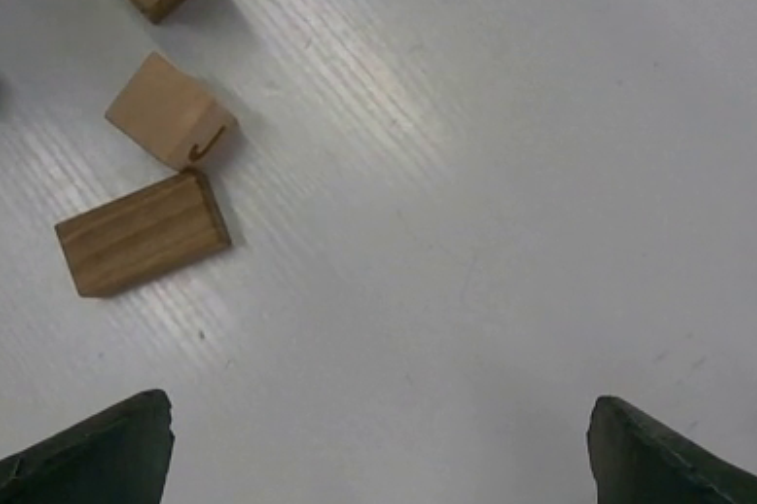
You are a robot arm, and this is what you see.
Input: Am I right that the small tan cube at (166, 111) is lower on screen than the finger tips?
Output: no
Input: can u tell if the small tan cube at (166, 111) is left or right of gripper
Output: left
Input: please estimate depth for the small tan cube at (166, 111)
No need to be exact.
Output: 27 cm
